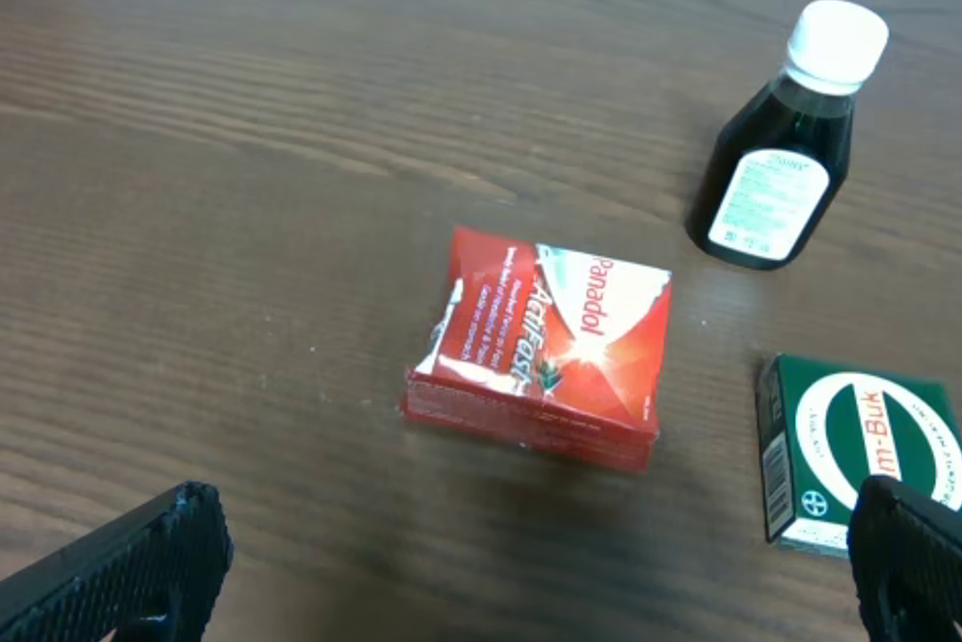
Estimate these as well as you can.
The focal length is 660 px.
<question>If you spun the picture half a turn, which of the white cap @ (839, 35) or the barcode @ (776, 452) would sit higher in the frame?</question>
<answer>The barcode.</answer>
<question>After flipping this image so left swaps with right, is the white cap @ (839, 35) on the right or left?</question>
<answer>Left.</answer>
